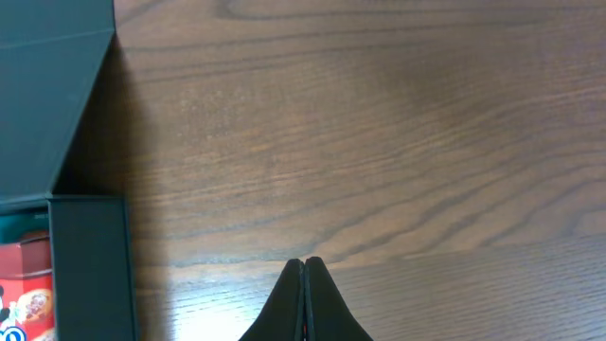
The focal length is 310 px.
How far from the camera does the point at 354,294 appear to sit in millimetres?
265

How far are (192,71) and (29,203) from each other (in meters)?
0.17

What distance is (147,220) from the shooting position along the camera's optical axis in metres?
0.28

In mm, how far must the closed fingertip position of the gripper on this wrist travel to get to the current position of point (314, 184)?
182

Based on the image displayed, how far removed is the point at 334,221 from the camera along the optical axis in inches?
10.69

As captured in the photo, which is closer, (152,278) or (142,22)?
(152,278)

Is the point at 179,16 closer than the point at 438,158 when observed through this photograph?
No

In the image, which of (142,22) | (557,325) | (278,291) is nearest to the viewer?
(278,291)

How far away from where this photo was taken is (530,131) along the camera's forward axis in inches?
10.50

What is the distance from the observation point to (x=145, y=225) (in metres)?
0.28

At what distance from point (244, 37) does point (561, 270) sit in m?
0.35

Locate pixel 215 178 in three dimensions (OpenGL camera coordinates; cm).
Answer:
(-7.8, -0.9, -28.2)

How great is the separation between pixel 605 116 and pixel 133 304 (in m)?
0.45

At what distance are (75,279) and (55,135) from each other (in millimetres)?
108

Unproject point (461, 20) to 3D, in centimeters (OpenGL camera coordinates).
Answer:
(14.8, 13.6, -27.9)

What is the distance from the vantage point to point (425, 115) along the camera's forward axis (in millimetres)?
274

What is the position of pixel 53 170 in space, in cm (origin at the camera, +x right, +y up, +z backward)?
(-17.0, -0.1, -21.0)

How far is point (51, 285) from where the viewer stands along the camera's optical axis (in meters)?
0.20

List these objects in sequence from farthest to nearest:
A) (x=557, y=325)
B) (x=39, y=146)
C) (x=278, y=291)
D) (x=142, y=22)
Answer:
(x=142, y=22)
(x=557, y=325)
(x=39, y=146)
(x=278, y=291)

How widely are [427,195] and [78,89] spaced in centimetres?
31.1

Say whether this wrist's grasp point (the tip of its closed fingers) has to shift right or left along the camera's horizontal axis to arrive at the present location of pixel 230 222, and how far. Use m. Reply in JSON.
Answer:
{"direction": "left", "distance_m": 0.063}

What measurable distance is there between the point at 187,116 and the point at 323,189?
145 mm

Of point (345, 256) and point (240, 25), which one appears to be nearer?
point (345, 256)

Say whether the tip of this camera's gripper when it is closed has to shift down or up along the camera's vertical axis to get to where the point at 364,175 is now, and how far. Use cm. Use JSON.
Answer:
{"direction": "up", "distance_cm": 2.9}

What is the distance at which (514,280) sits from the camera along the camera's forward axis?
0.26 metres

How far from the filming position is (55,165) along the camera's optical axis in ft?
0.70

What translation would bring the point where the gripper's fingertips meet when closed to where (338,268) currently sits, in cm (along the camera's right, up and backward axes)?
(3.4, -5.2, -17.3)
